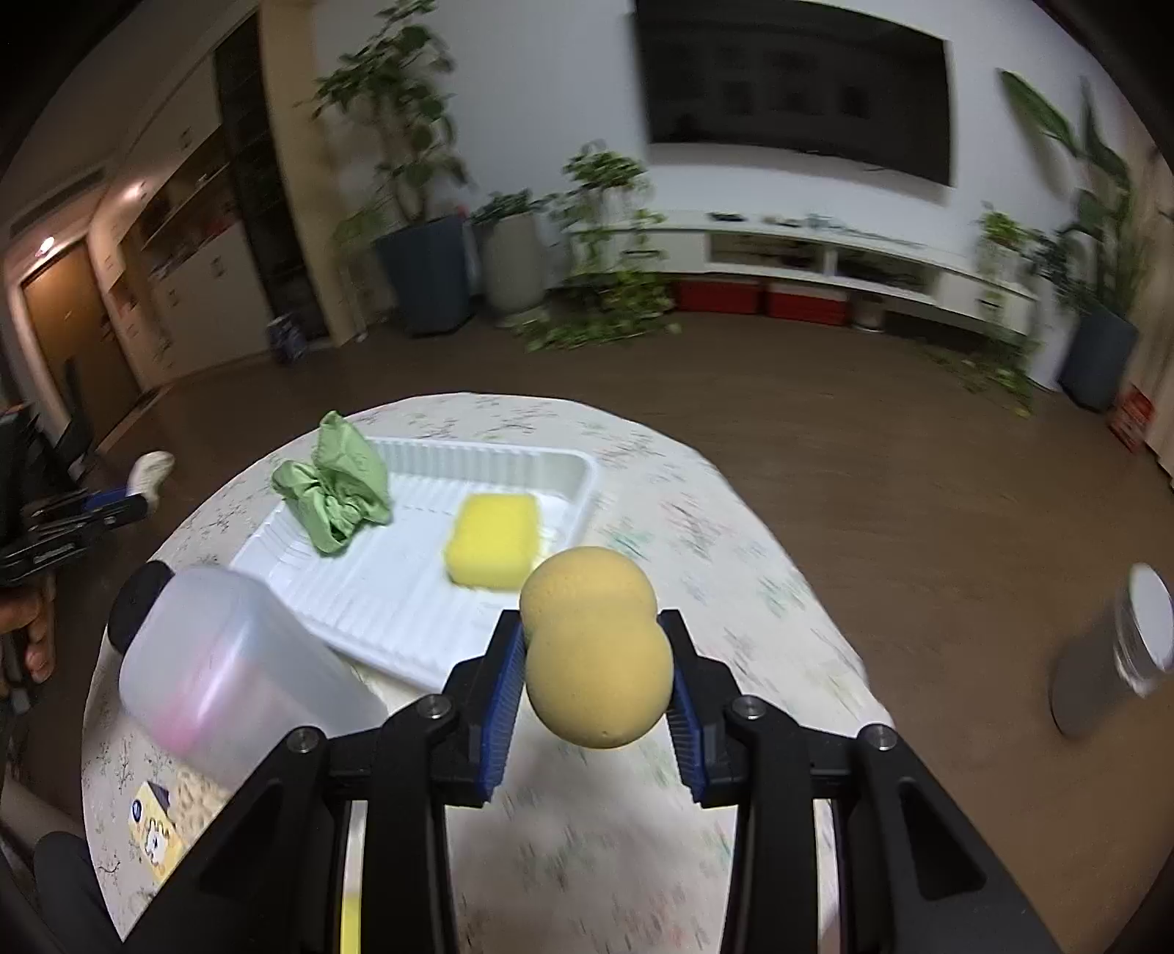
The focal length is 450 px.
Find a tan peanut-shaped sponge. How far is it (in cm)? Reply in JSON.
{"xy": [593, 644], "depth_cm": 9.2}
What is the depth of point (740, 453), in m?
1.071
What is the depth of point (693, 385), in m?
1.318
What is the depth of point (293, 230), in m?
1.658
